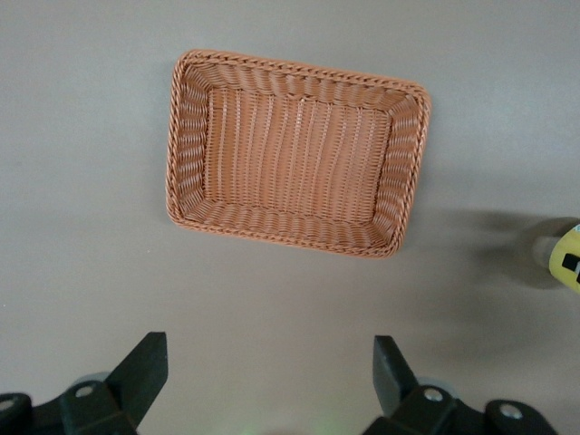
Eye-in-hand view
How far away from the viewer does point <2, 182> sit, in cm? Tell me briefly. The range from the camera to point <2, 182> is 56.5 cm.
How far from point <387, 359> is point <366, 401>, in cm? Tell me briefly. Going straight from point <366, 401> to point <387, 359> covers 58.3 cm.
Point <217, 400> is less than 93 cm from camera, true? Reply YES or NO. YES
